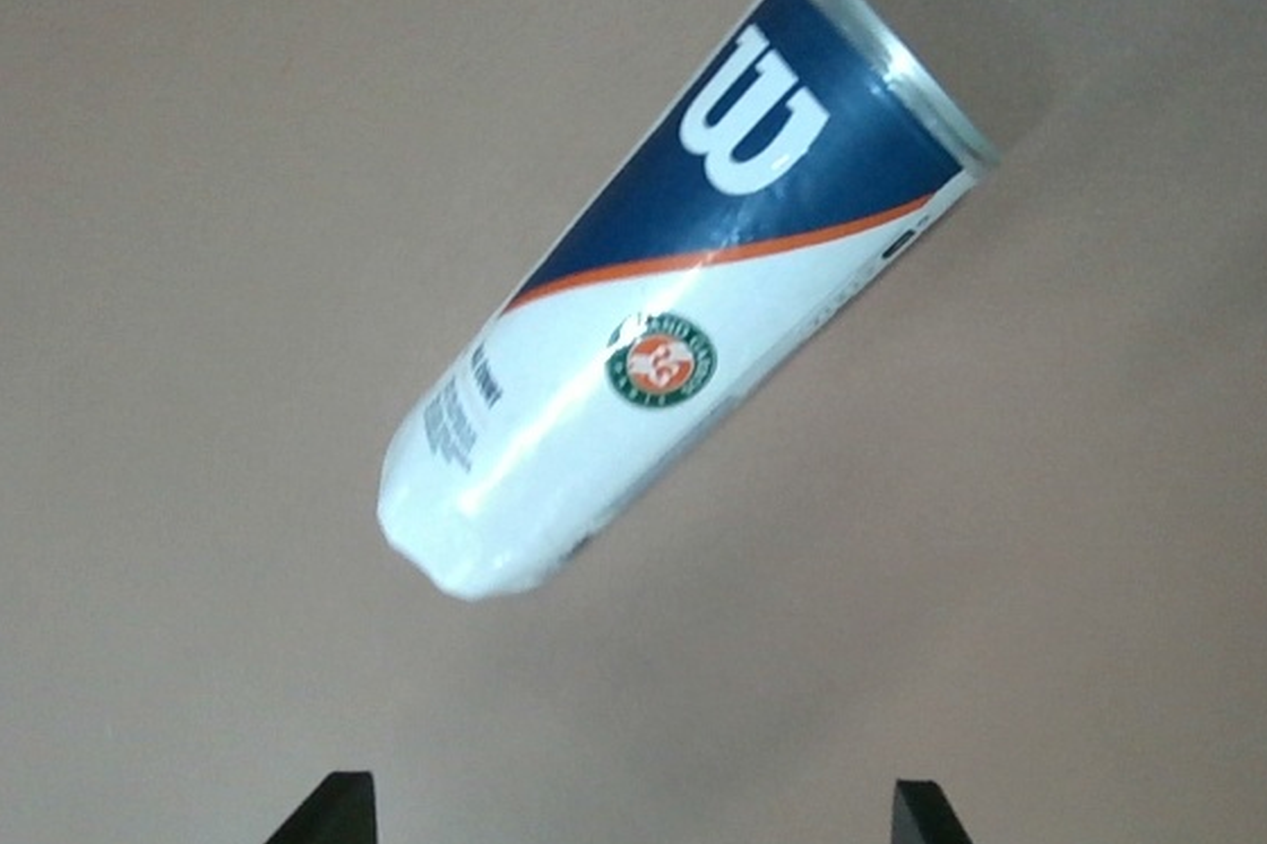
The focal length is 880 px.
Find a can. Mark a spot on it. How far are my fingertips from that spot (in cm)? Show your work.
Where the fingertips would meet: at (635, 830), depth ≈ 16.4 cm
Can: at (673, 295), depth ≈ 22.6 cm
Forward = object depth - fingertip depth = 22.6 - 16.4 = 6.2 cm
Right of the fingertips ≈ 0.6 cm
Down from the fingertips ≈ -11.5 cm
Distance = sqrt(forward^2 + right^2 + down^2) = sqrt(6.2^2 + 0.6^2 + (-11.5)^2) = 13.1 cm
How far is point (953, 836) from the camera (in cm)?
12.9
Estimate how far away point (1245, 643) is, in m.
0.304
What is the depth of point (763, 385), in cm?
30.8
